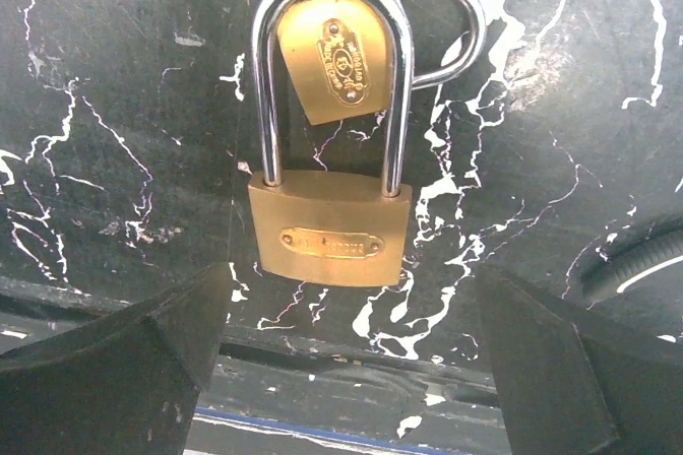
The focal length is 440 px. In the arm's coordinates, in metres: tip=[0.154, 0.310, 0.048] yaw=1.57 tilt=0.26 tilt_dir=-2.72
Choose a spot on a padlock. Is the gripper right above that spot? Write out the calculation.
Padlock: at (329, 220)
Going straight down, the gripper lands at: (357, 242)
Error right in the picture ≈ -0.009 m
Error up in the picture ≈ 0.010 m
Picture right, in the arm's axes = (cos(yaw), sin(yaw)) = (cos(1.57), sin(1.57)) = (0.001, 1.000)
Picture up, in the arm's axes = (-sin(yaw), cos(yaw)) = (-1.000, 0.001)
Move = error right × picture right + error up × picture up = -0.009 × (0.001, 1.000) + 0.010 × (-1.000, 0.001) = (-0.010, -0.009) m
Target = tip + move = (0.154, 0.310) + (-0.010, -0.009) = (0.144, 0.301) m
Distance to move = √((-0.010)² + (-0.009)²) = 0.013 m
Lined up (within 0.02 m)? 0.013 < 0.02, so yes
